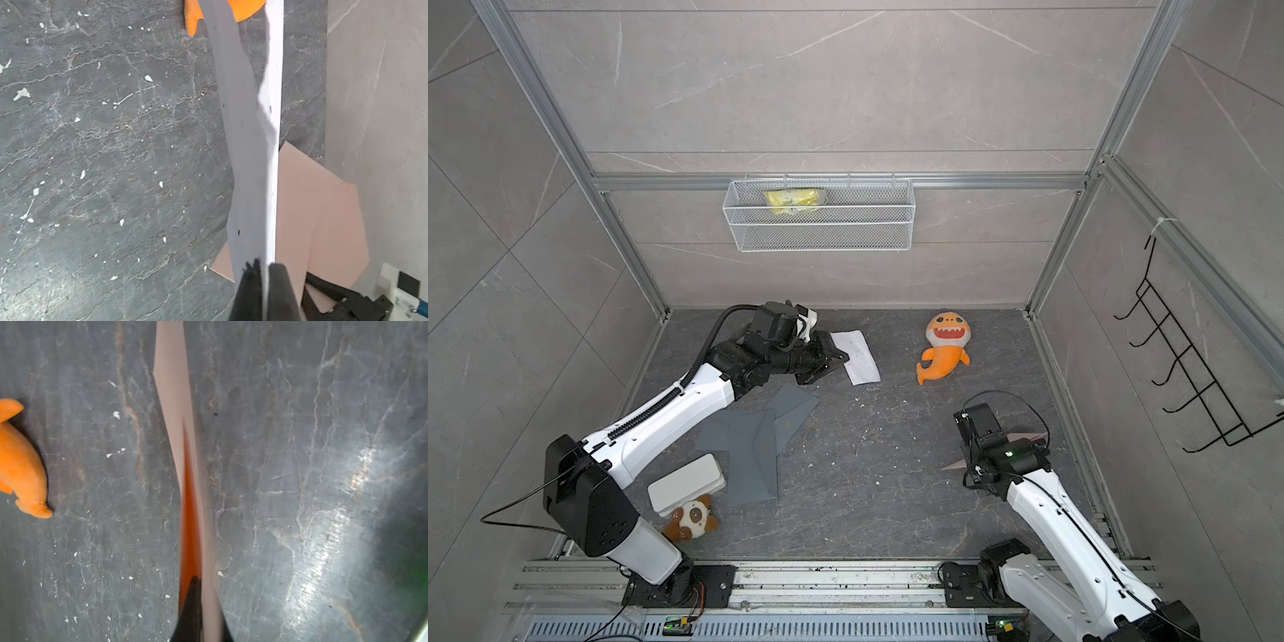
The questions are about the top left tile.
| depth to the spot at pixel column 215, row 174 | 45 cm |
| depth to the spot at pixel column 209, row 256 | 47 cm |
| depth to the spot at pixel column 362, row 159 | 69 cm |
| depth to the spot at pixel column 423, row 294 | 65 cm |
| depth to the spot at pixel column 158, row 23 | 36 cm |
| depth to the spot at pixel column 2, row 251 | 30 cm |
